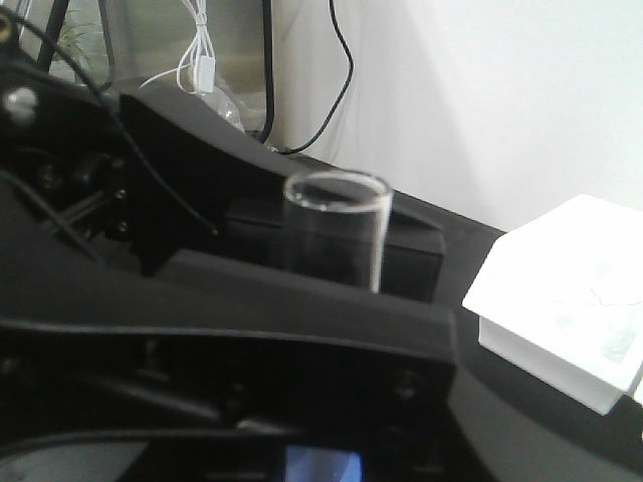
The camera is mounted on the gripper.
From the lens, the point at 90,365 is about 6.7 cm away.
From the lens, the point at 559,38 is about 63.2 cm away.
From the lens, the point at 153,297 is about 7.3 cm away.
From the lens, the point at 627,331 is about 54.0 cm away.
